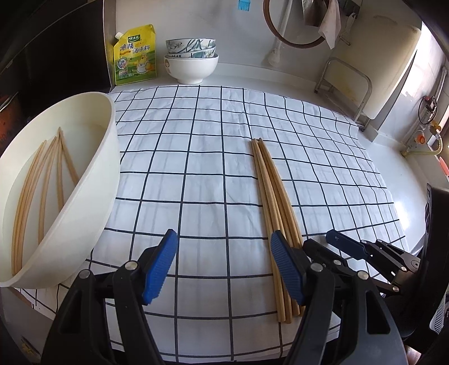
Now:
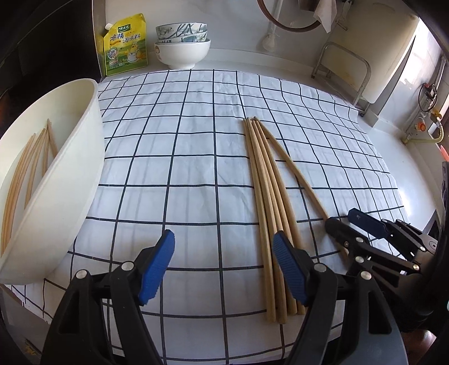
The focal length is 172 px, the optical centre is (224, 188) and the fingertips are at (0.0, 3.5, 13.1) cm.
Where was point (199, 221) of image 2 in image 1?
[210, 235]
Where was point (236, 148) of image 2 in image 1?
[243, 168]
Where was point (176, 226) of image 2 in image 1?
[189, 239]
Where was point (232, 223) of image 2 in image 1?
[239, 238]
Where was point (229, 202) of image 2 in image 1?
[237, 218]
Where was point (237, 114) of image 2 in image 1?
[243, 134]
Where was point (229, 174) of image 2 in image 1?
[236, 193]
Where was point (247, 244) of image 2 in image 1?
[252, 256]
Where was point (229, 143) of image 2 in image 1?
[237, 163]
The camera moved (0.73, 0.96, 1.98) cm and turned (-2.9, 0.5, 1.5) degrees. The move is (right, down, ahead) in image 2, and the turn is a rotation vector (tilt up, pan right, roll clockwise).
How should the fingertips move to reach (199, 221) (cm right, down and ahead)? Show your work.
Match in image 1: (210, 235)
Lens distortion: small
With the camera's turn undone = (210, 235) rotated by (2.9, -0.5, -1.5) degrees = (210, 226)
Parallax in x = 210 - 199 = 11 px
Pixels from centre = 210 - 224 = -14 px
Depth = (focal length × move right - pixels from centre × move ahead) / parallax = (172 × 0.73 - (-14) × 1.98) / 11 = (125.56 - (-27.72)) / 11 = 153.28 / 11 = 13.9 cm
Right of the camera = (x - centre x) × depth / focal length = (199 - 224) × 13.9 / 172 = -2.0 cm
Down from the camera = (y - centre y) × depth / focal length = (221 - 188) × 13.9 / 172 = 2.7 cm
From the fingertips = (right, down, depth) - fingertips = (-2.0, 2.7, 13.9) - (0.0, 3.5, 13.1) = (-2.0, -0.8, 0.8) cm
Between the fingers? maybe
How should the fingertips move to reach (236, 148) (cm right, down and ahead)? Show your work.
Match in image 1: (243, 168)
Lens distortion: small
With the camera's turn undone = (243, 168) rotated by (2.9, -0.5, -1.5) degrees = (241, 159)
Parallax in y = 159 - 148 = 11 px
Pixels from centre = 159 - 188 = -29 px
Depth = (focal length × move down - pixels from centre × move ahead) / parallax = (172 × 0.96 - (-29) × 1.98) / 11 = (165.12 - (-57.42)) / 11 = 222.54 / 11 = 20.2 cm
Right of the camera = (x - centre x) × depth / focal length = (236 - 224) × 20.2 / 172 = 1.4 cm
Down from the camera = (y - centre y) × depth / focal length = (148 - 188) × 20.2 / 172 = -4.7 cm
From the fingertips = (right, down, depth) - fingertips = (1.4, -4.7, 20.2) - (0.0, 3.5, 13.1) = (1.4, -8.2, 7.1) cm
Between the fingers? no
